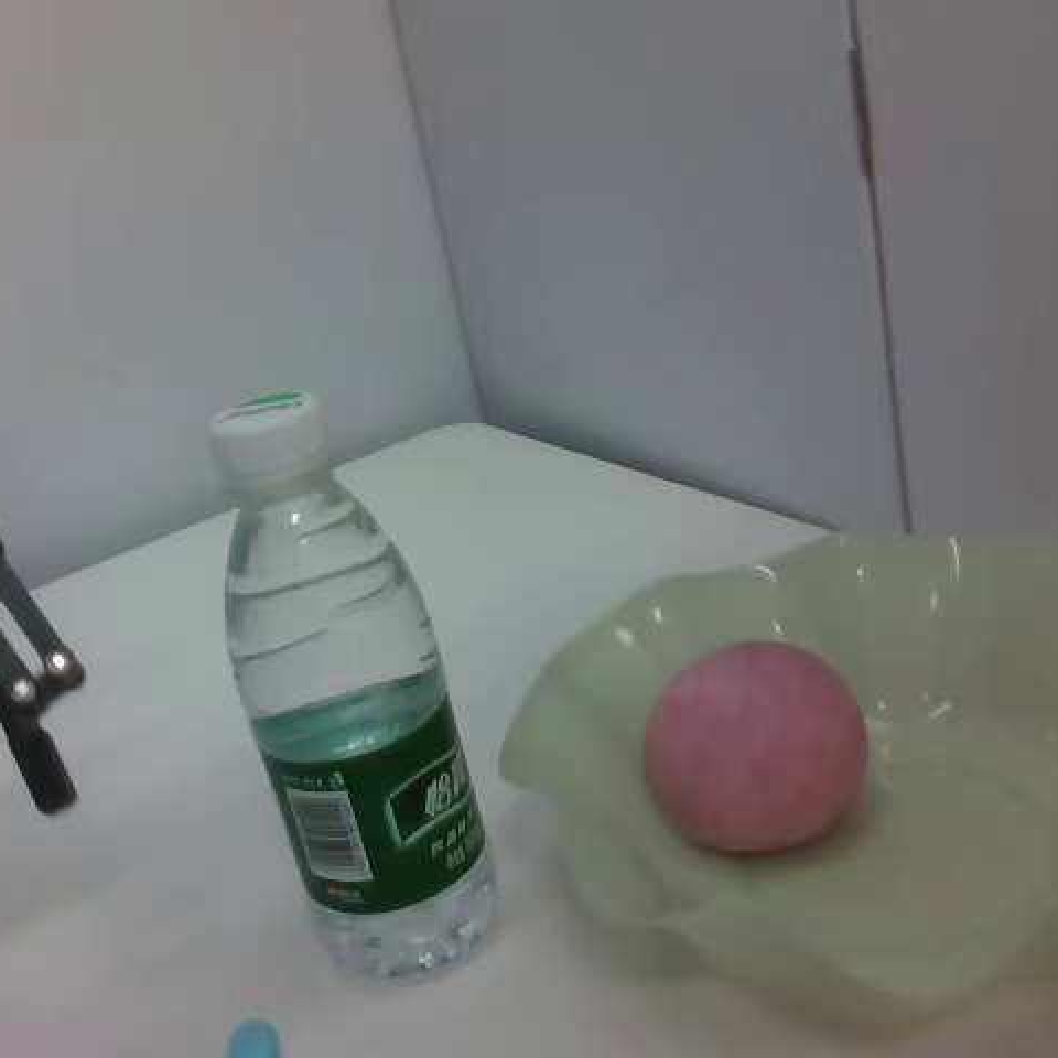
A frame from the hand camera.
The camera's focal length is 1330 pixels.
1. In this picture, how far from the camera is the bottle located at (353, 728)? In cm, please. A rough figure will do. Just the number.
38
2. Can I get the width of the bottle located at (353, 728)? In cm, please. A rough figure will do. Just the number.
6
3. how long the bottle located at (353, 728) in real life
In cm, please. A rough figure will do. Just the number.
18
